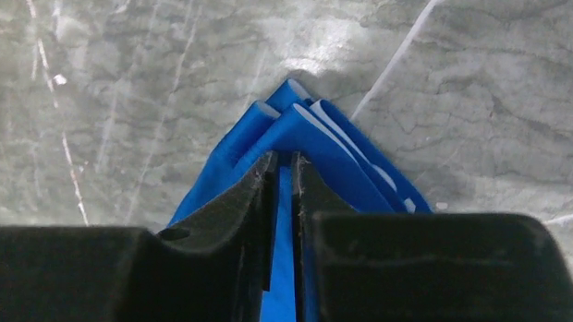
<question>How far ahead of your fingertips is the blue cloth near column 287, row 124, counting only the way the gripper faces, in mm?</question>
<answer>Still 11 mm.</answer>
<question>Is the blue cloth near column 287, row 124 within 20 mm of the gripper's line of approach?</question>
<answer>yes</answer>
